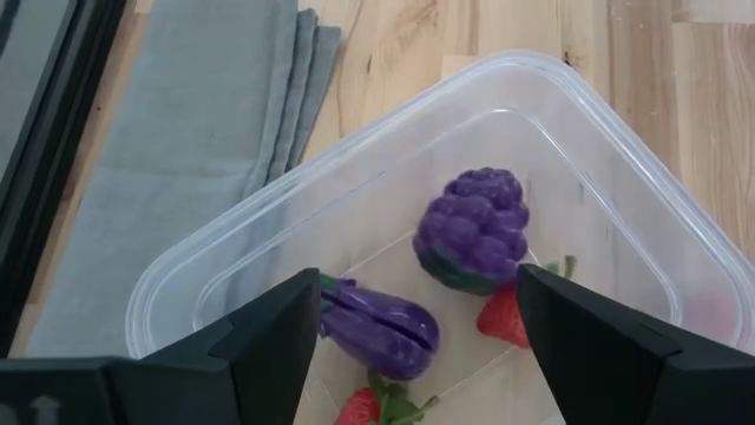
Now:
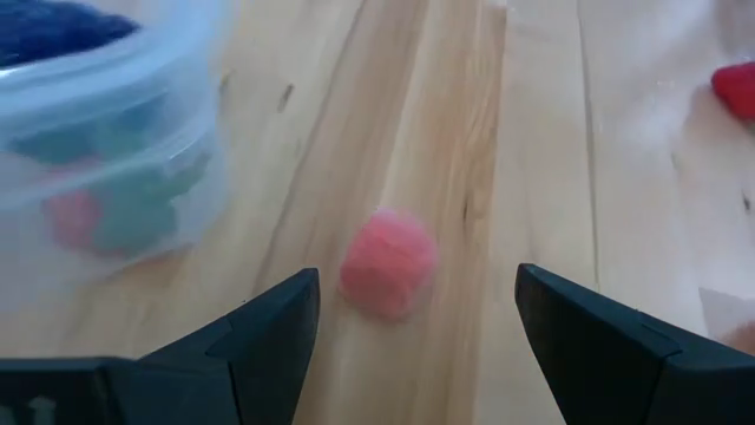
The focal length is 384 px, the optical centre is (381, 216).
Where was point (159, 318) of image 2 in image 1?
hidden
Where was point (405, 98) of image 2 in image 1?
[680, 162]
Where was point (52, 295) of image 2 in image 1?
[497, 371]
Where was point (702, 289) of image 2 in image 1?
out of view
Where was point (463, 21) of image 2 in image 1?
[713, 56]
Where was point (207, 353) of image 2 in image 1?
on the gripper
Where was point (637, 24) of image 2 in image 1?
out of view
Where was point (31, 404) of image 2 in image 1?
on the gripper
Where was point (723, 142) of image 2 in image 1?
out of view
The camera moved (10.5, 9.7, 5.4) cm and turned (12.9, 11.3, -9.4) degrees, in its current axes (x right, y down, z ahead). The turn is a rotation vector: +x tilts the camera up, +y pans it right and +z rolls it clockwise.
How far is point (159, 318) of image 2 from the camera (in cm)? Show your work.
Same point in image 1: hidden, so can't triangulate
Depth ≈ 11.7 cm
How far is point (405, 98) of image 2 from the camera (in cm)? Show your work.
Same point in image 1: (680, 162)
Lens distortion: small
Corrected for the turn = (680, 162) rotated by (-12.9, -11.3, 9.4) degrees = (572, 288)
Disparity in y = 288 - 98 = 190 px
Pixels from centre = 288 - 216 = 72 px
Depth = (focal length × move down - pixels from centre × move ahead) / disparity = (384 × 9.7 - 72 × 5.4) / 190 = (3724.8 - 388.8) / 190 = 3336 / 190 = 17.6 cm
